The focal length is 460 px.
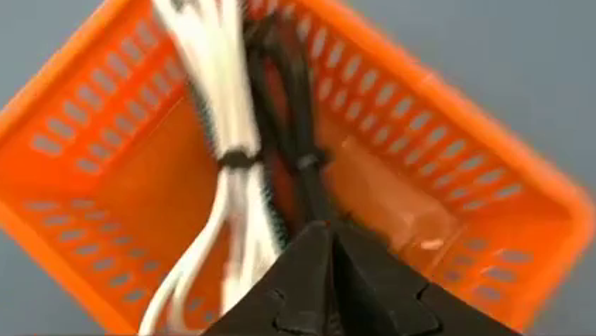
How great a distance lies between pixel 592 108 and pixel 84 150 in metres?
0.195

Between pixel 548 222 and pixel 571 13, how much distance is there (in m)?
0.098

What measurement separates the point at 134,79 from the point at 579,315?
18.4cm

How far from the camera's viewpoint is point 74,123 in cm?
15.5

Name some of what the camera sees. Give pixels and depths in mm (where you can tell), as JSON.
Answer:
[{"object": "orange basket", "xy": [45, 151], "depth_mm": 151}, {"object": "white cable", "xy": [232, 102]}]

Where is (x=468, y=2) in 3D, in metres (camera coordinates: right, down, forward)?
(0.070, -0.068, 0.188)

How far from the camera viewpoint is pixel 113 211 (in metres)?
0.181

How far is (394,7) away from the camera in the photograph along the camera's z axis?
0.189 meters

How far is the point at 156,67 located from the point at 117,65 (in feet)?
0.056

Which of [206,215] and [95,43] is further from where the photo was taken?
[206,215]

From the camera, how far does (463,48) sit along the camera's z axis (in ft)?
0.608

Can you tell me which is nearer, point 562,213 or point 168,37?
point 562,213

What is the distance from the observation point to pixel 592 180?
0.176 meters

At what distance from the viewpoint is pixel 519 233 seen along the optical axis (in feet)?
0.491

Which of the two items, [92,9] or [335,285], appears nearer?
[335,285]

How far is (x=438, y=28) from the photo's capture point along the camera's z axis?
187 mm

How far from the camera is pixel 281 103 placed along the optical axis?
0.141 metres

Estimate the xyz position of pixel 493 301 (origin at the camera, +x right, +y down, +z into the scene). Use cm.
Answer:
(5.9, 4.0, 13.9)
